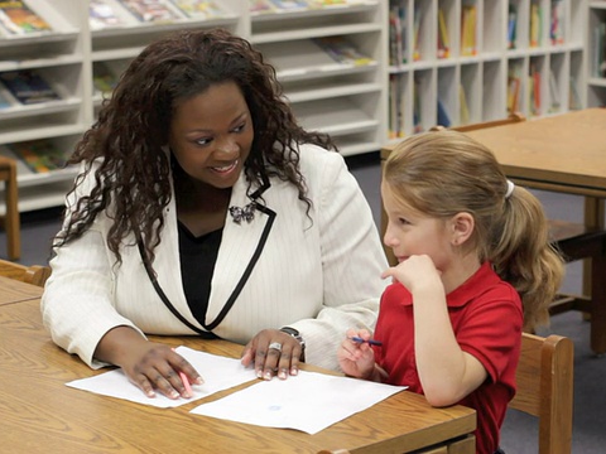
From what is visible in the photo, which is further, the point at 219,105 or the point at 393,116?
the point at 393,116

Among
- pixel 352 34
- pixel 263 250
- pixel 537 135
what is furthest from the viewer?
pixel 352 34

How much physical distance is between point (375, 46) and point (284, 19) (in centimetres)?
56

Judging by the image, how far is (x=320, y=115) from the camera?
23.2 feet

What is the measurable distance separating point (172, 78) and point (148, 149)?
14 centimetres

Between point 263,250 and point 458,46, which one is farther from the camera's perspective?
point 458,46

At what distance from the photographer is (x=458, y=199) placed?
1.86m

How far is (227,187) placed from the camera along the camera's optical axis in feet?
7.32

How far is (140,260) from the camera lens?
87.2 inches

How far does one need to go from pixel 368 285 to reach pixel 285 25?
15.7 feet

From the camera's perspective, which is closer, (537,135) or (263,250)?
(263,250)

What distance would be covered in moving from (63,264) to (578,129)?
2277mm

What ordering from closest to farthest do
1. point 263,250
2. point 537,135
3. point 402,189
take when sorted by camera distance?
point 402,189, point 263,250, point 537,135

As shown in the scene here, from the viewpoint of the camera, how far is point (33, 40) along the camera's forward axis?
5.79 m

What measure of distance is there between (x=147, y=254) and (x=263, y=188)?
229mm

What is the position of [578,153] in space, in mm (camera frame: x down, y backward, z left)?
(-210, -3661, -784)

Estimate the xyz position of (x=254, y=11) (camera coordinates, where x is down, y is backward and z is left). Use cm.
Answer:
(-108, -647, 24)

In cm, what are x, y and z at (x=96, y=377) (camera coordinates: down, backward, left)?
(23, -199, 32)

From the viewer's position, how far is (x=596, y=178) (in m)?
3.32

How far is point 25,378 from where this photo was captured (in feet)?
6.49

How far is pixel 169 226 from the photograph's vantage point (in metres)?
2.23

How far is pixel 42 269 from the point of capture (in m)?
2.62

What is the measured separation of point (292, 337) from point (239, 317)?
171 mm
